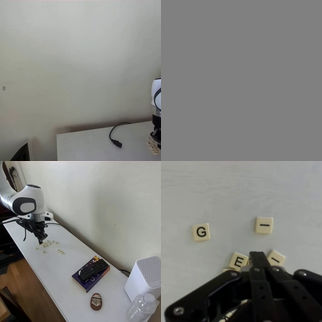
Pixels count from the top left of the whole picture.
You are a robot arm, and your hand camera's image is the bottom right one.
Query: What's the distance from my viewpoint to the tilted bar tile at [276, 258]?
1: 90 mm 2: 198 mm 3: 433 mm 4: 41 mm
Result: 2: 198 mm
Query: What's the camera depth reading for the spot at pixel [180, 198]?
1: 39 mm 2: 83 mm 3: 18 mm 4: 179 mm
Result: 4: 179 mm
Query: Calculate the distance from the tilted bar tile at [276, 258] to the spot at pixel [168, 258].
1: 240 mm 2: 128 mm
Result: 2: 128 mm
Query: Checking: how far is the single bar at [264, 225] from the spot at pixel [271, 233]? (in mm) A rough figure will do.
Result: 14 mm
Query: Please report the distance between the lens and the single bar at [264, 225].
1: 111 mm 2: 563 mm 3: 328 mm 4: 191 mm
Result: 4: 191 mm
